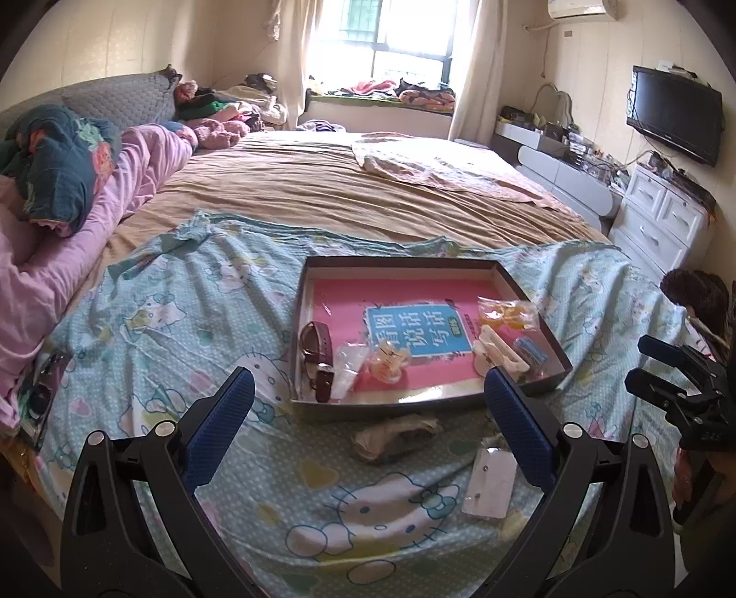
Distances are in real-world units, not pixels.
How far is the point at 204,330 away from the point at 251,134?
5.247 ft

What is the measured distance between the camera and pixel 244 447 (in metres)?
0.203

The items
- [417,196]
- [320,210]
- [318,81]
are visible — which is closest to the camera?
[320,210]

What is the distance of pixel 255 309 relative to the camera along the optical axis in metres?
0.341

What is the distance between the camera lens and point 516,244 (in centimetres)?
56.6

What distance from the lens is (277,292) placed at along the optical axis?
1.209 feet

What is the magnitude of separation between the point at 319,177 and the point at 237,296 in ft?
1.777

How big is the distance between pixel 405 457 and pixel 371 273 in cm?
25.9

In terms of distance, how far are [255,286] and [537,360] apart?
1.192 feet

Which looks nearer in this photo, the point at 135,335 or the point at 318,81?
the point at 135,335

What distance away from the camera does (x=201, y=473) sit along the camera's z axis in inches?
2.37

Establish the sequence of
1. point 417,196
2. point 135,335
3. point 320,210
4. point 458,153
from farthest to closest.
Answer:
point 458,153, point 417,196, point 320,210, point 135,335

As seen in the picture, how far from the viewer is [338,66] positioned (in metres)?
2.420

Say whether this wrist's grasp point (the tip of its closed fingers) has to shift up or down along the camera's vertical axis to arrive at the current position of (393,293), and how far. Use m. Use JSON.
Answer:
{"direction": "up", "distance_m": 0.036}

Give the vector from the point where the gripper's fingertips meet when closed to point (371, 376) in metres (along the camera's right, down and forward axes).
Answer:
(0.004, 0.049, 0.151)

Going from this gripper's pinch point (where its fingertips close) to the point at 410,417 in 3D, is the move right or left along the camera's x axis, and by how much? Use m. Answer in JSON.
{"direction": "right", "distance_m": 0.037}

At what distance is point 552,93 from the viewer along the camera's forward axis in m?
1.865

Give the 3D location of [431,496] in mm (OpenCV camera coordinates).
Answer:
(52, 163, 182)

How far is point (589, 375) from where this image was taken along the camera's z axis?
0.288m

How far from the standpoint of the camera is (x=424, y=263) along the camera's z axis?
0.412m

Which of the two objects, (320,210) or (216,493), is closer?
(216,493)

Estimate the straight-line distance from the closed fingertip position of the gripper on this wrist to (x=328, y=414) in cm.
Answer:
11.9

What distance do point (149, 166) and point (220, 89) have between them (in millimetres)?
2057

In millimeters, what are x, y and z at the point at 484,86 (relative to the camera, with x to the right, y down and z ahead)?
(1142, -2027, 2039)

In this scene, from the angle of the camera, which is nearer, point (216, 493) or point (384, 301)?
point (216, 493)

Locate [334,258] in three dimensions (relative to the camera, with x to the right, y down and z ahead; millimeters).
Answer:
(-46, -50, 392)

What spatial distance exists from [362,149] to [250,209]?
0.742 meters
